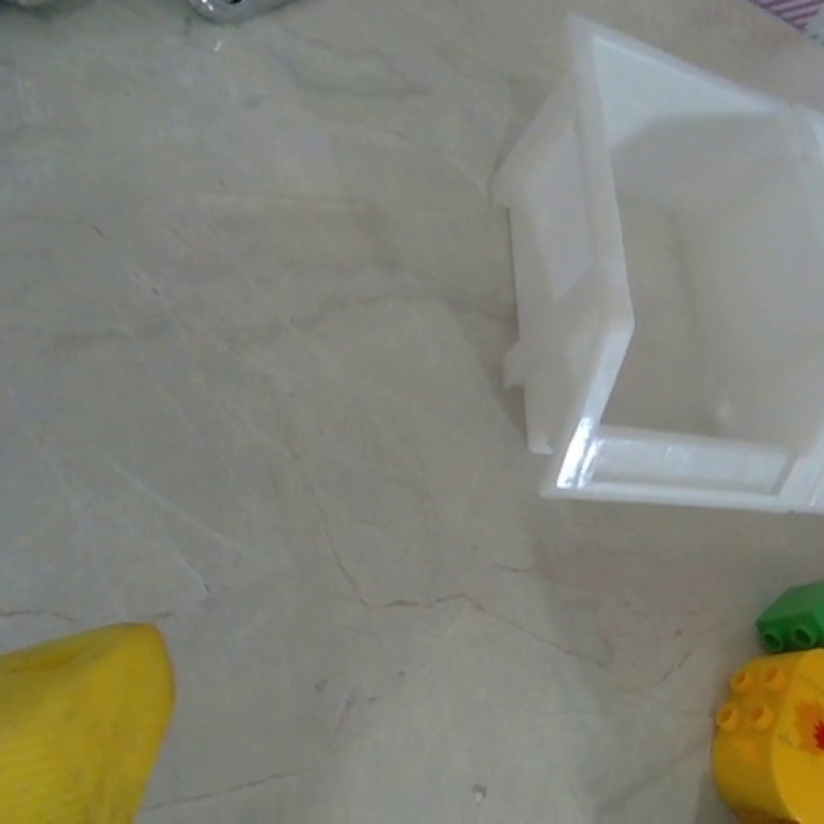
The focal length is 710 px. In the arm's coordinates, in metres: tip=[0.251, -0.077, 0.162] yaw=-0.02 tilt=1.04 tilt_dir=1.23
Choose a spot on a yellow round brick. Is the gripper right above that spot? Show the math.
Yellow round brick: at (790, 734)
Going straight down, the gripper lands at: (287, 727)
Error right in the picture ≈ 0.165 m
Error up in the picture ≈ -0.001 m
Picture right, in the arm's axes = (cos(yaw), sin(yaw)) = (cos(-0.02), sin(-0.02)) = (1.000, -0.020)
Picture up, in the arm's axes = (-sin(yaw), cos(yaw)) = (0.020, 1.000)
Move = error right × picture right + error up × picture up = 0.165 × (1.000, -0.020) + (-0.001) × (0.020, 1.000) = (0.165, -0.004) m
Goal = tip + move = (0.251, -0.077) + (0.165, -0.004) = (0.416, -0.081) m
Length of the move = √(0.165² + (-0.004)²) = 0.165 m
Lined up (within 0.02 m)? 0.165 ≥ 0.02, so no
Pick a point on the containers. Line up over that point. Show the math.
Containers: at (572, 285)
Going straight down, the gripper lands at: (287, 727)
Error right in the picture ≈ 0.065 m
Error up in the picture ≈ 0.139 m
Picture right, in the arm's axes = (cos(yaw), sin(yaw)) = (cos(-0.02), sin(-0.02)) = (1.000, -0.020)
Picture up, in the arm's axes = (-sin(yaw), cos(yaw)) = (0.020, 1.000)
Move = error right × picture right + error up × picture up = 0.065 × (1.000, -0.020) + 0.139 × (0.020, 1.000) = (0.068, 0.138) m
Goal = tip + move = (0.251, -0.077) + (0.068, 0.138) = (0.319, 0.061) m
Length of the move = √(0.068² + 0.138²) = 0.154 m
Lined up to begin with (within 0.02 m)? 0.154 ≥ 0.02, so no
